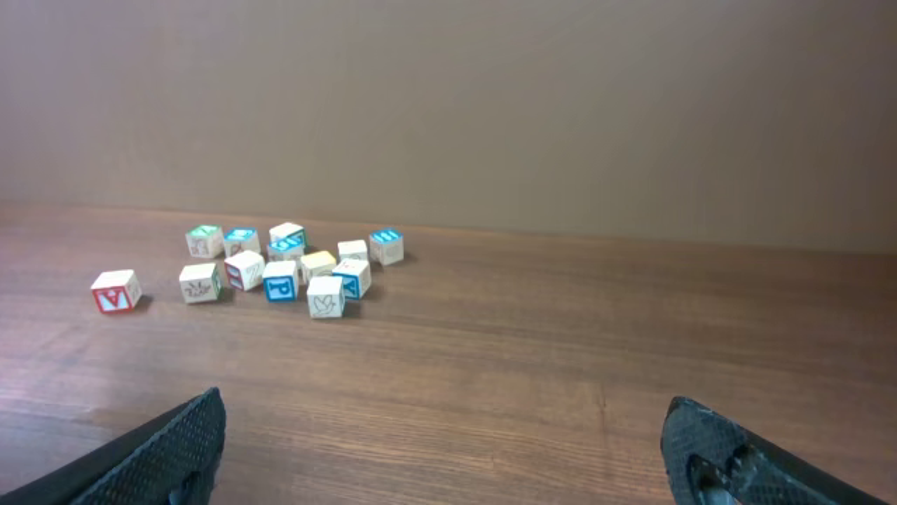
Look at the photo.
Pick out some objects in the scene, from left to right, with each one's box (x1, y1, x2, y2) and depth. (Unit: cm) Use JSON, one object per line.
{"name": "white letter block", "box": [91, 269, 142, 313], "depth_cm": 43.9}
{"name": "white letter block", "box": [179, 262, 221, 304], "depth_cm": 45.3}
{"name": "white letter block", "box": [186, 224, 224, 258], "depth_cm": 53.8}
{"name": "white letter block", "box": [224, 251, 265, 290], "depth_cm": 47.3}
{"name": "white letter block", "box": [224, 227, 261, 258], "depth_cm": 52.9}
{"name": "white letter block", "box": [263, 261, 299, 302], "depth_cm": 45.7}
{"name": "white letter block", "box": [268, 237, 304, 262], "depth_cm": 51.4}
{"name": "white letter block", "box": [269, 222, 307, 245], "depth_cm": 55.1}
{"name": "white letter block", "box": [300, 251, 336, 283], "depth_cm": 47.4}
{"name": "white letter block", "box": [307, 276, 345, 318], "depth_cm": 42.9}
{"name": "white letter block", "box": [332, 258, 371, 300], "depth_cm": 45.7}
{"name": "white letter block", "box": [338, 240, 369, 261], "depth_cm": 50.9}
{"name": "white letter block", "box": [370, 229, 404, 265], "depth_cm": 52.5}

